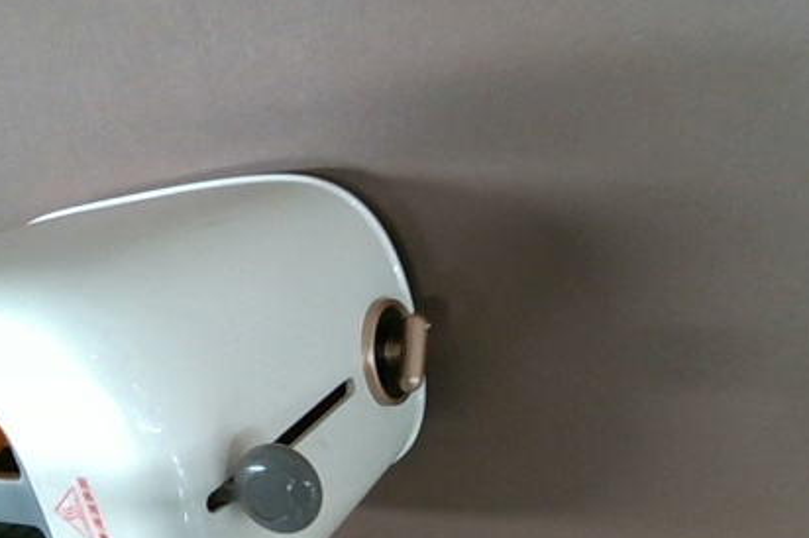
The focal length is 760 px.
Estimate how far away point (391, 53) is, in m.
0.280
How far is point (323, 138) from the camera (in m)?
0.306
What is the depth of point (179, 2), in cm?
31.2
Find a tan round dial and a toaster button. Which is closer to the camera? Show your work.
Tan round dial: at (395, 354), depth ≈ 27.7 cm
Toaster button: at (277, 487), depth ≈ 19.1 cm
Compare the depths: 19.1 < 27.7
Answer: toaster button
